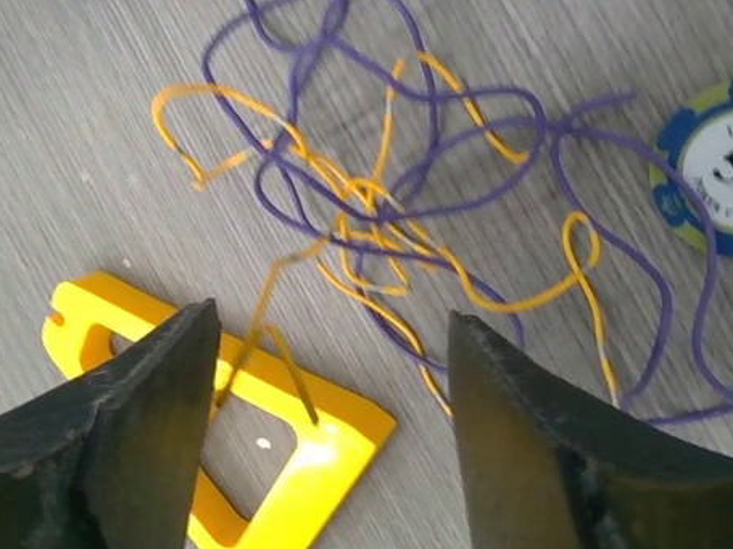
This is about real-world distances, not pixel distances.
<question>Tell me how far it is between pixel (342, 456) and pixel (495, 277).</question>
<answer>About 7.2cm.</answer>
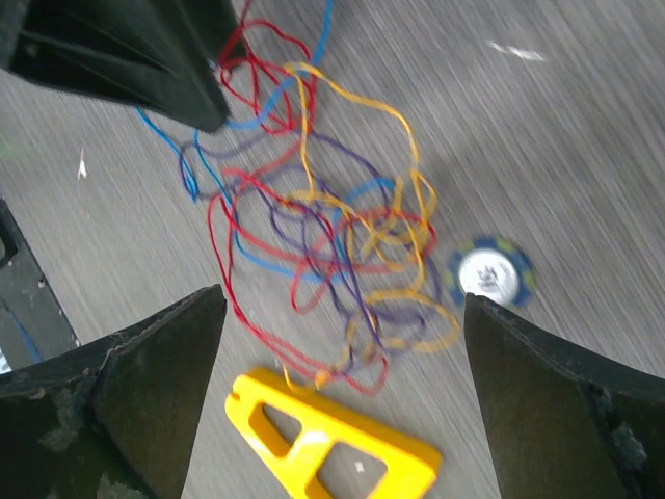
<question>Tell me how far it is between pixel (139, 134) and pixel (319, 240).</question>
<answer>About 14.4cm.</answer>
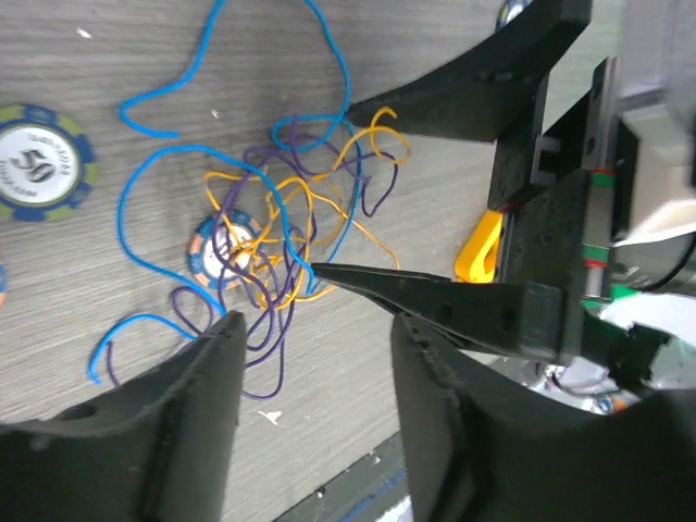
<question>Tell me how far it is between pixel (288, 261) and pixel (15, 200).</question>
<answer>About 13.0cm.</answer>
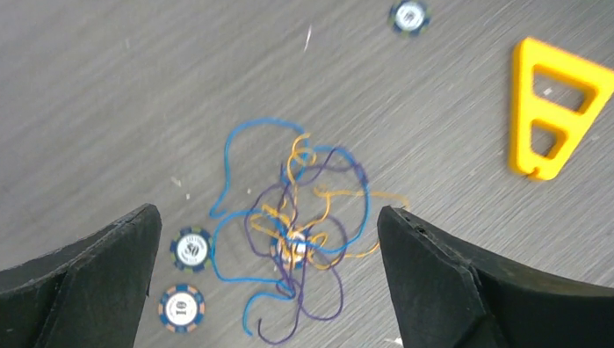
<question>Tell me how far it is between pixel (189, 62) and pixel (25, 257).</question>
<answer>About 23.1cm.</answer>
